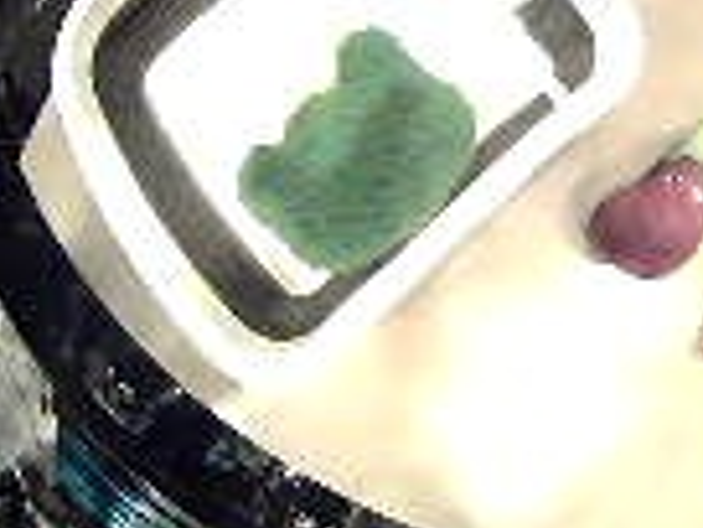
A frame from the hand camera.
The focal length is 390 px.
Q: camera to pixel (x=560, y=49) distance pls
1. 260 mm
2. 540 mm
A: 1. 260 mm
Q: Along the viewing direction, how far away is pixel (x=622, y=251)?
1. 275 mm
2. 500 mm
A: 1. 275 mm
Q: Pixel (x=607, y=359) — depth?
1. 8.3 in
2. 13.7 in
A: 2. 13.7 in
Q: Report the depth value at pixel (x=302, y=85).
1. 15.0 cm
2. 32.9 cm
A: 2. 32.9 cm
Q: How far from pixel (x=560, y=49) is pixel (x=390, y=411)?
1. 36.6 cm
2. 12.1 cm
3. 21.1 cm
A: 1. 36.6 cm
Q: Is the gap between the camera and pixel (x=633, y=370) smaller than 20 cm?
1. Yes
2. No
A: 2. No
